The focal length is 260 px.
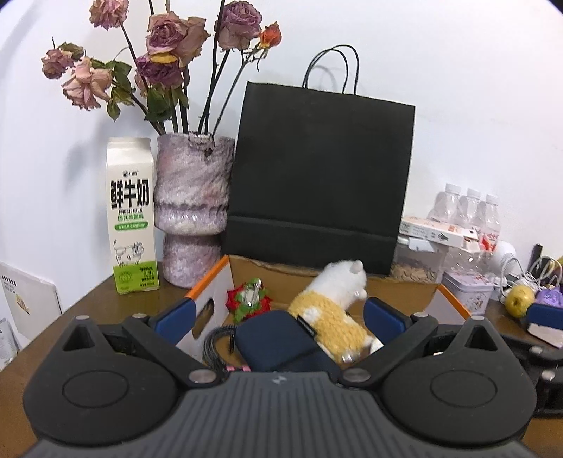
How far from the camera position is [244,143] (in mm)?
350

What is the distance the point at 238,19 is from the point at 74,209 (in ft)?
1.820

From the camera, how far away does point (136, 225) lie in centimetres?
34.0

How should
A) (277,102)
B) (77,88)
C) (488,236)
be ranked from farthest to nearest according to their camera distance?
(488,236), (277,102), (77,88)

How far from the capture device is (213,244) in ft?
1.319

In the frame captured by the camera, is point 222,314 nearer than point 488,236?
Yes

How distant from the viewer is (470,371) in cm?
5.0

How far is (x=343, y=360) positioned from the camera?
23.9 centimetres

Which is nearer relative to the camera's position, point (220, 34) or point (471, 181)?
point (220, 34)

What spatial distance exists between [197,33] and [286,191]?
24.6cm

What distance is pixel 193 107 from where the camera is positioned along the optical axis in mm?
435

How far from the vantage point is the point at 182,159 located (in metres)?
0.335

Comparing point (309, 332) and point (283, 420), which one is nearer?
point (283, 420)

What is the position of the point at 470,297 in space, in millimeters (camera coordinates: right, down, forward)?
(341, 112, 369)

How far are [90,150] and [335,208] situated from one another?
53.3 cm

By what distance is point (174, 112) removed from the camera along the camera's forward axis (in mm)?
325

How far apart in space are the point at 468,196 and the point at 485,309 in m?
0.238

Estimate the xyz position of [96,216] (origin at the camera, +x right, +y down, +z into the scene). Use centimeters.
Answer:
(-42.0, -4.2, 49.4)

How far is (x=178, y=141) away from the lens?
328 mm

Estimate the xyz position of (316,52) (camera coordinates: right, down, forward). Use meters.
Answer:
(0.068, -0.341, 0.401)

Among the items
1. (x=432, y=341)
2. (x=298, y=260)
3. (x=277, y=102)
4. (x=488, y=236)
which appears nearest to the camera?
(x=432, y=341)

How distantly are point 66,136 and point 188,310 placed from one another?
0.630m

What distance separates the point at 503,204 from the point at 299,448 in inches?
27.15
